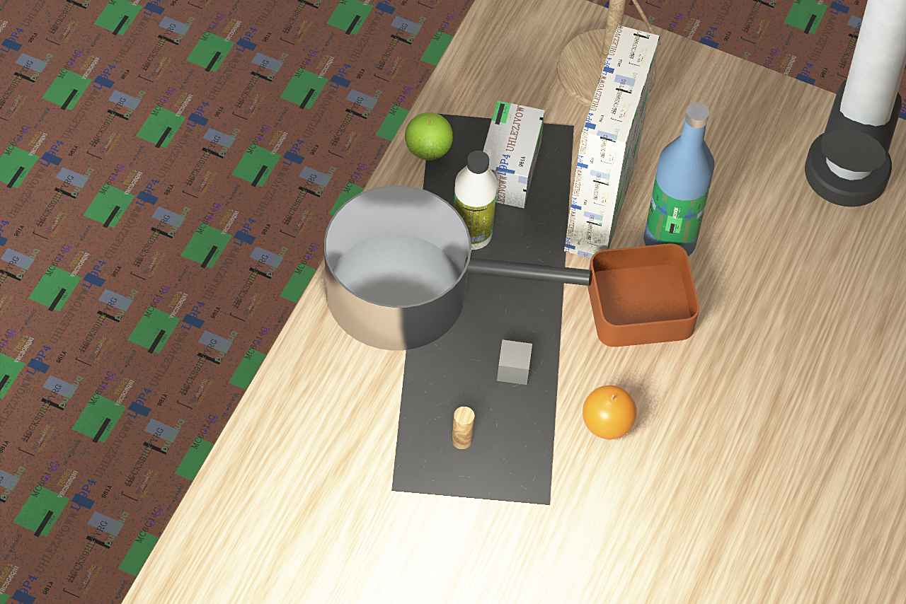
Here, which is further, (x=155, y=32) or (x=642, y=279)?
(x=155, y=32)

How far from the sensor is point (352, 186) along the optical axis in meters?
4.225

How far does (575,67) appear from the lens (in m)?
3.547

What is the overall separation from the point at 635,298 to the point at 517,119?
30.9cm

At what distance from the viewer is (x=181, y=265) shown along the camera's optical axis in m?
4.119

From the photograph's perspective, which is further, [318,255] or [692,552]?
[318,255]

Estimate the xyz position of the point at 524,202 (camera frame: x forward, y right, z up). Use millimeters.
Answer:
(3409, 102, 142)

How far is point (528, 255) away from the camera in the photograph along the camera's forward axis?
337.8 centimetres

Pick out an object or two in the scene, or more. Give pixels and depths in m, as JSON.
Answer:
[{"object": "cylinder", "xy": [463, 427], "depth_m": 3.155}]

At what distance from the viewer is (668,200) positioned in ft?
10.731

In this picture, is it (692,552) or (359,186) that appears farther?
(359,186)

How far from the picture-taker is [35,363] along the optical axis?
400.2 centimetres

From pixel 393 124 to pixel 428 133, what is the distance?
89.9 cm

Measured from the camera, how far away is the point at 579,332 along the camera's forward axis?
331.5cm

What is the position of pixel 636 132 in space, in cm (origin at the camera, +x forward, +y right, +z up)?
(330.2, 25.4, 23.4)

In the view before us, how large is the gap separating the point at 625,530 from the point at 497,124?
0.629 meters

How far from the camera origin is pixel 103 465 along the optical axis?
3904 millimetres

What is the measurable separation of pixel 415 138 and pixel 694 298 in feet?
1.521
